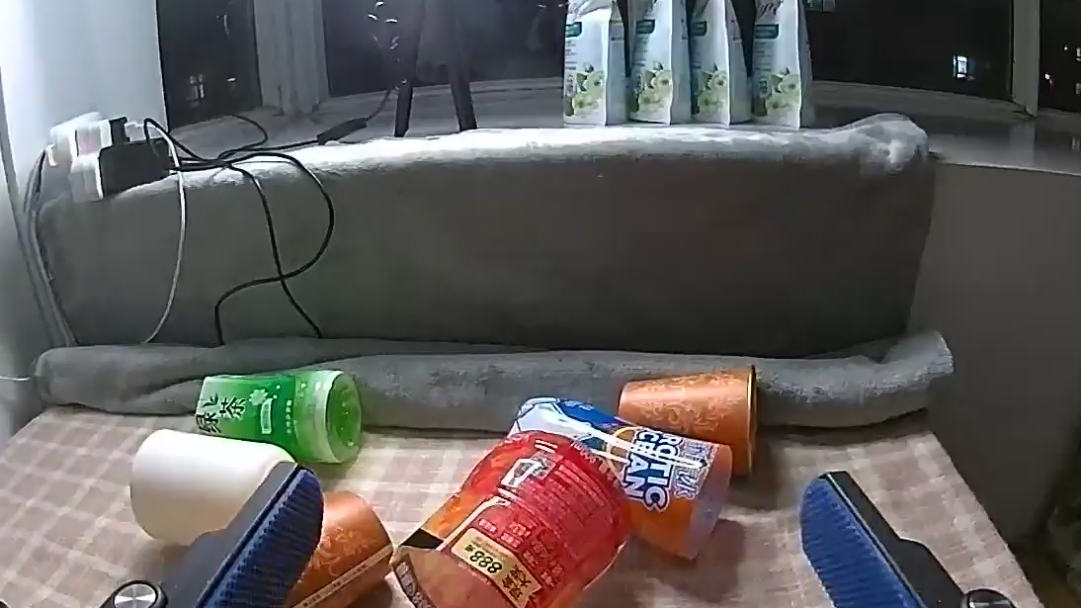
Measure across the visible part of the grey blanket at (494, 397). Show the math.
True span ≈ 5.8 cm
Opposite edges: (494, 349), (495, 430)
Apparent span = sqrt((495 - 494)^2 + (430 - 349)^2) = 81 px
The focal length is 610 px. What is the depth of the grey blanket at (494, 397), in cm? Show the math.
Depth = focal length * true span / apparent span = 610 * 5.8 / 81 = 43.7 cm
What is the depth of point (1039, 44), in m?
0.931
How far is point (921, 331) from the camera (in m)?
0.409
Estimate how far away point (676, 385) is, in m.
0.370
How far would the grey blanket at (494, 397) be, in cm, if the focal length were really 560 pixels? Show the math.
Depth = focal length * true span / apparent span = 560 * 5.8 / 81 = 40.1 cm
